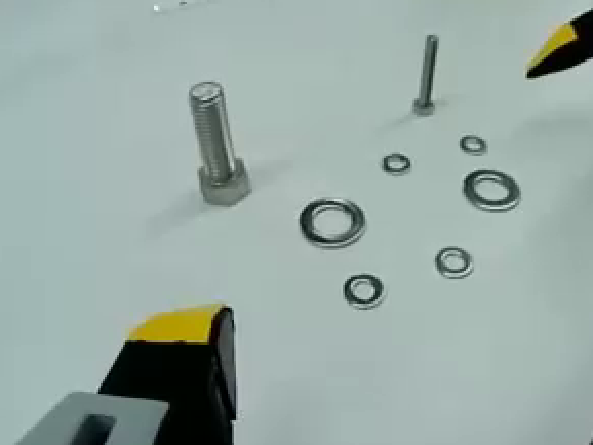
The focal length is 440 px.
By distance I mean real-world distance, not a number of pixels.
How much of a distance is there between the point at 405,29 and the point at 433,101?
0.15 metres

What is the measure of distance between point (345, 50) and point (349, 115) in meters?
0.12

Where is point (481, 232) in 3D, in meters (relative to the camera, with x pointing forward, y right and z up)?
(0.222, 0.100, -0.008)

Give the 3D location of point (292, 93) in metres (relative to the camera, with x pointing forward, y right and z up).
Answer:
(0.338, -0.005, 0.101)

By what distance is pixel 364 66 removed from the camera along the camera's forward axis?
1.195ft

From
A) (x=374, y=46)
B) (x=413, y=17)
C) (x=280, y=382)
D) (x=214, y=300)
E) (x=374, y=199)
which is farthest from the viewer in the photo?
(x=413, y=17)

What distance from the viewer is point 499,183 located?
0.812ft

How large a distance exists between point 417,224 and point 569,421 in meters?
0.13

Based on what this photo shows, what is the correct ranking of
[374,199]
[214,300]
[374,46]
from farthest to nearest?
[374,46]
[374,199]
[214,300]

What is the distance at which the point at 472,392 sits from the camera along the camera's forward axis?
16.3cm

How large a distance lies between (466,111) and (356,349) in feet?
0.70

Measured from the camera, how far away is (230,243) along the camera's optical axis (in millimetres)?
234

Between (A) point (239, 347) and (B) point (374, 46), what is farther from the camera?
(B) point (374, 46)

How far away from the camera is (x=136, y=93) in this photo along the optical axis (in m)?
0.35

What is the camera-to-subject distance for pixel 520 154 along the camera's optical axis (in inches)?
10.38

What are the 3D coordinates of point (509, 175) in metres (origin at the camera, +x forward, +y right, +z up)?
(0.251, 0.135, 0.028)

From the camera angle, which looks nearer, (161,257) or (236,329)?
(236,329)

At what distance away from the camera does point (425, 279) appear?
0.21 meters

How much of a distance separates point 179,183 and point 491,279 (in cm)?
19.0

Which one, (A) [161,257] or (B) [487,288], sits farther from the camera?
(A) [161,257]

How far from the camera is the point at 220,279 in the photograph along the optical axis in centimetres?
21.8

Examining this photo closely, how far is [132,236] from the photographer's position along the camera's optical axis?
24.1cm

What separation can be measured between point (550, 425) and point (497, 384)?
0.03 m
